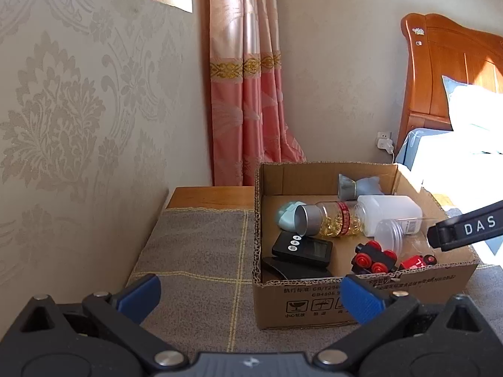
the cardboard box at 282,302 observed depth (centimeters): 24.1
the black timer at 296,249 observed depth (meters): 0.319
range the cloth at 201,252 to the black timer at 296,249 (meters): 0.127
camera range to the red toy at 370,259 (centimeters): 27.0
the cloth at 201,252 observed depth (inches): 14.3
